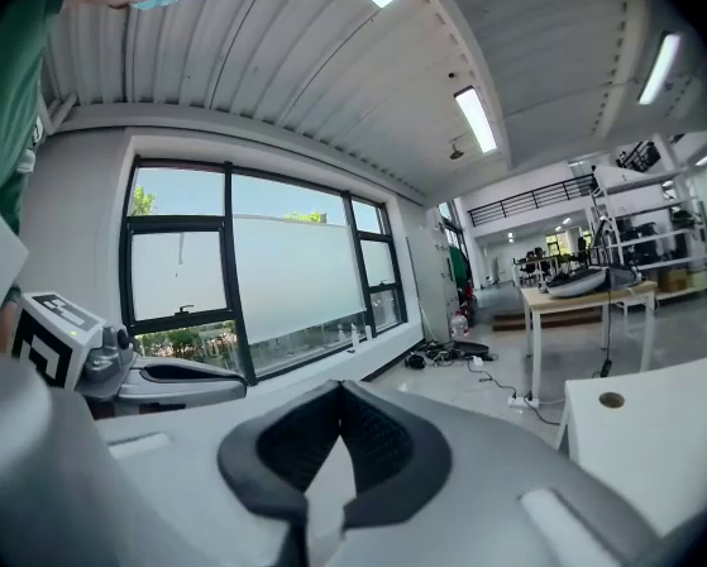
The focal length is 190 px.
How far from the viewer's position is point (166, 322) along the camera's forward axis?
3.557 feet

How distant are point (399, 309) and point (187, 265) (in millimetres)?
3002

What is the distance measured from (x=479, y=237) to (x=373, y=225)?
342.7 cm

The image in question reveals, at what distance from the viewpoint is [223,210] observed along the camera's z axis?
4.951 ft

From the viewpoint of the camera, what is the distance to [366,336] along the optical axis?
2.519 meters

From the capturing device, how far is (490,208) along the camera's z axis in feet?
14.199

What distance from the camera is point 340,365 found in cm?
184.5

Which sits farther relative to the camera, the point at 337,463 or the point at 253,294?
the point at 253,294

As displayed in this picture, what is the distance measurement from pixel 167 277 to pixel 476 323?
458.7cm

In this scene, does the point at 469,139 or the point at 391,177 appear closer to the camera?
the point at 469,139

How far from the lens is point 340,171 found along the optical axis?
90.10 inches

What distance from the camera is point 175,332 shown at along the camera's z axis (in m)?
1.150

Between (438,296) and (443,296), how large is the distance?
82mm

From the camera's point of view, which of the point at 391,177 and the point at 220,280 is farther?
the point at 391,177

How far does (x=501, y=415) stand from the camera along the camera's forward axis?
39.06 inches

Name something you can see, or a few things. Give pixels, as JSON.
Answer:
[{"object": "box", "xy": [52, 339]}]

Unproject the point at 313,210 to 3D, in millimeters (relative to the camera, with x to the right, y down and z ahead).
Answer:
(-513, -940, 2337)

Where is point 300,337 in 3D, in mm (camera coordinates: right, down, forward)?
(-567, 577, 1949)
